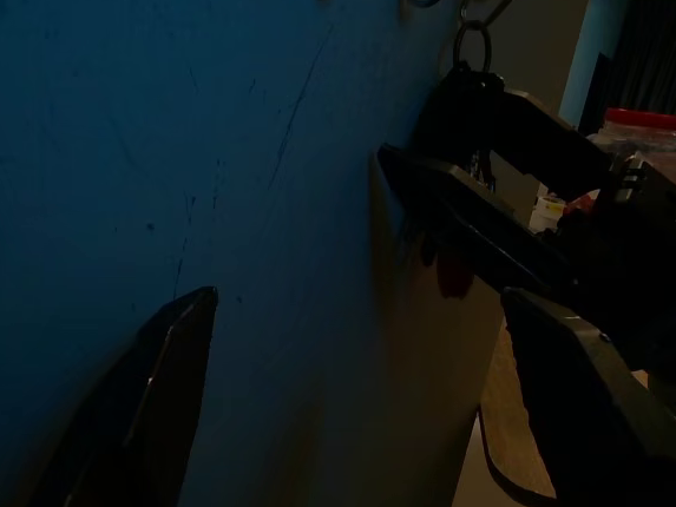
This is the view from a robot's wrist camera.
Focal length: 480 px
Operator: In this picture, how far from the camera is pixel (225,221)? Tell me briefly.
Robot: Approximately 12.8 centimetres.
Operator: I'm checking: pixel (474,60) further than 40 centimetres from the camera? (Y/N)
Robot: N
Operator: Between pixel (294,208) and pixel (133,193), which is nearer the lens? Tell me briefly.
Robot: Should be pixel (133,193).
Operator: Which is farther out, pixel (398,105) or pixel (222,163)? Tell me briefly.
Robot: I'd go with pixel (398,105).
